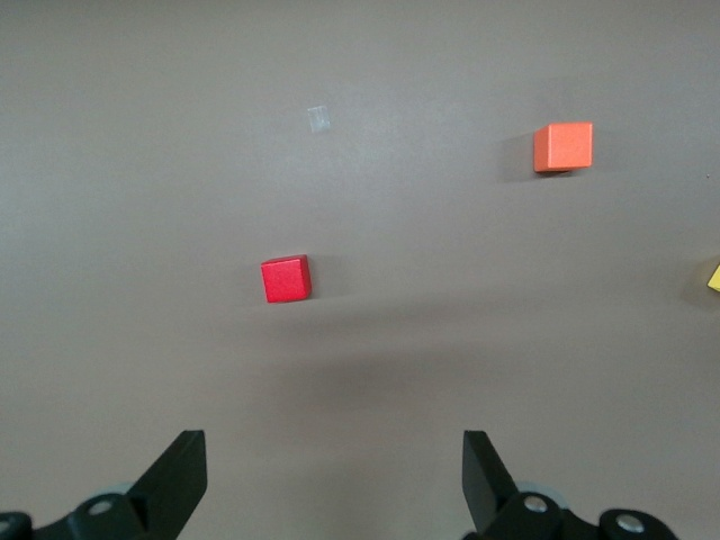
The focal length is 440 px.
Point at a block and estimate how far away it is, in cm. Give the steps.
Position in the image: (564, 145)
Edges: (563, 123), (563, 170)
Span in pixels = 170 - 123 = 47 px
Physical span: about 5.3 cm
Depth = focal length * physical span / span in pixels = 440 * 5.3 / 47 = 49.6 cm
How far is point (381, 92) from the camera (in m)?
0.530
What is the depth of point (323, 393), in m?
0.585
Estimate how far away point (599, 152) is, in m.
0.532
